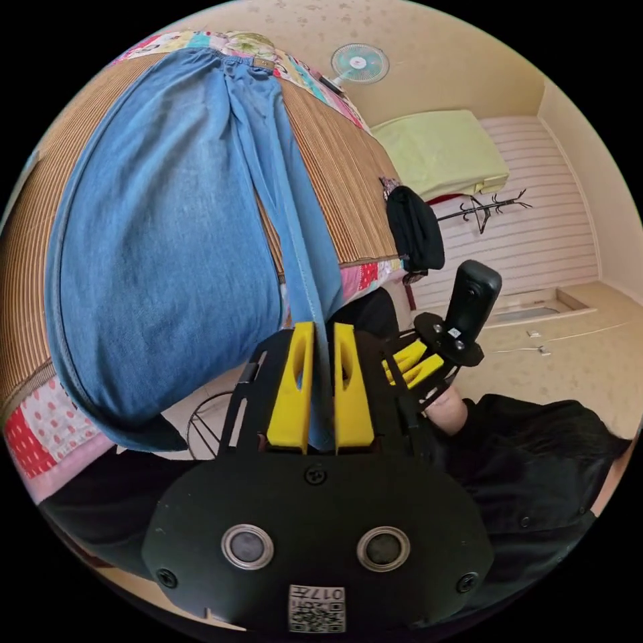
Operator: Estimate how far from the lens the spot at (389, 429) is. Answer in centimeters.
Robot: I'd say 6.4 cm.
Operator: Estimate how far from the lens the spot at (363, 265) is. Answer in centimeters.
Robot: I'd say 41.5 cm.
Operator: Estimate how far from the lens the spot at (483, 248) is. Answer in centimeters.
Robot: I'd say 153.3 cm.
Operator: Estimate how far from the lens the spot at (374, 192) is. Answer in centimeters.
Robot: I'd say 58.1 cm.
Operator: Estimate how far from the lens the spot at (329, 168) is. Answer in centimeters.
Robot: I'd say 38.0 cm.
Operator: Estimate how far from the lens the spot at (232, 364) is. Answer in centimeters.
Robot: I'd say 22.0 cm.
